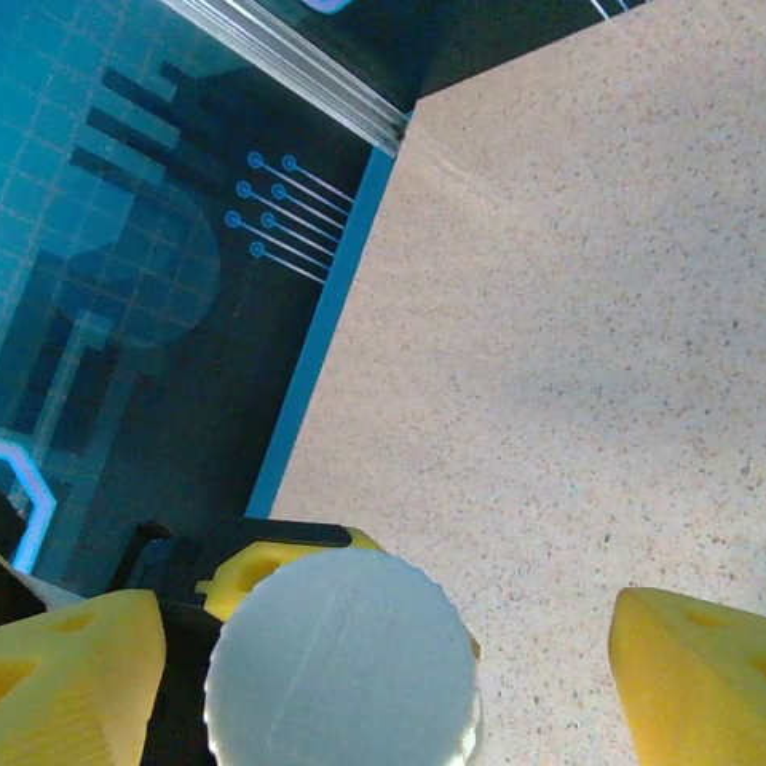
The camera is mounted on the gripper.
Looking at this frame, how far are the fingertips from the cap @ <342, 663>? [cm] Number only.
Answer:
0.9
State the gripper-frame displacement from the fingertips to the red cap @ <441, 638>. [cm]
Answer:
red cap not found
